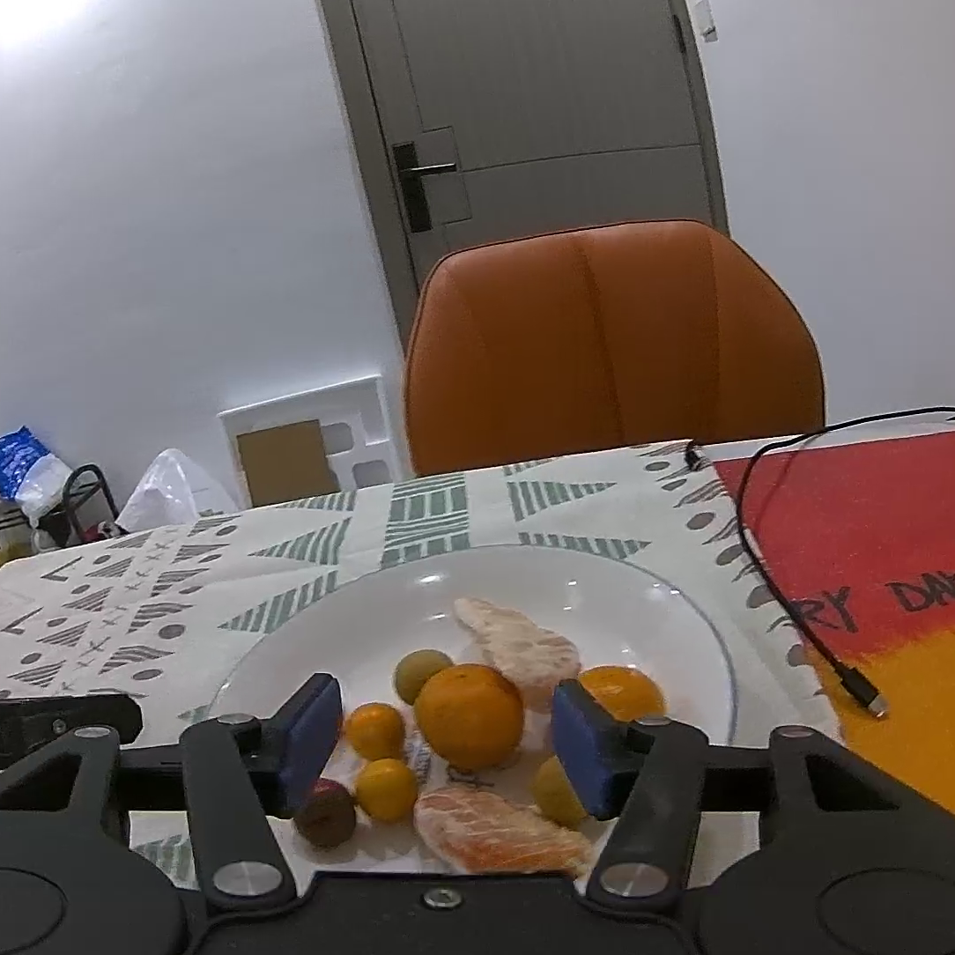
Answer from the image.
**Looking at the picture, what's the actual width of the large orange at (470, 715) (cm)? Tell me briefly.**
The large orange at (470, 715) has a width of 4.3 centimeters.

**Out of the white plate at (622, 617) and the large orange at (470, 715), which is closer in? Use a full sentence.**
Out of the white plate at (622, 617) and the large orange at (470, 715), closest to the camera is the large orange.

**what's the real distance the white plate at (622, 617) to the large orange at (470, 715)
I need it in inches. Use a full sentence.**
Between the white plate at (622, 617) and the large orange at (470, 715), the distance is 3.3 inches.

